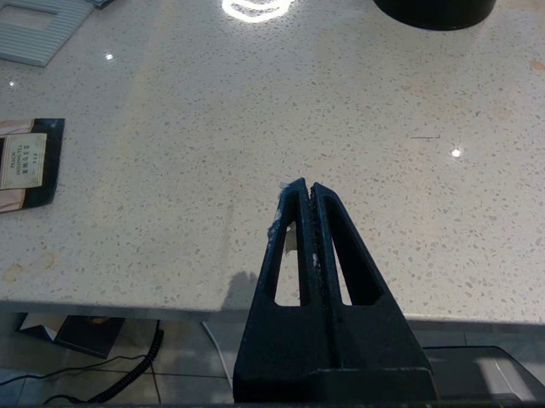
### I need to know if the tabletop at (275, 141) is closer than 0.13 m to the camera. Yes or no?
No.

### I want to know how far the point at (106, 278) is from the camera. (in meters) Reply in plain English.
It's 0.254 m away.

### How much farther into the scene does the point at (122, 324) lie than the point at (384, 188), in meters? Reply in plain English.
The point at (122, 324) sits 0.727 m further back.

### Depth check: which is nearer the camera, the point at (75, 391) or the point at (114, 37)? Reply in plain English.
The point at (114, 37), it seems.

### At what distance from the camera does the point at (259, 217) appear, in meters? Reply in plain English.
Roughly 0.275 m.

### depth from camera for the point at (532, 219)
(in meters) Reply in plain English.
Close to 0.271 m.

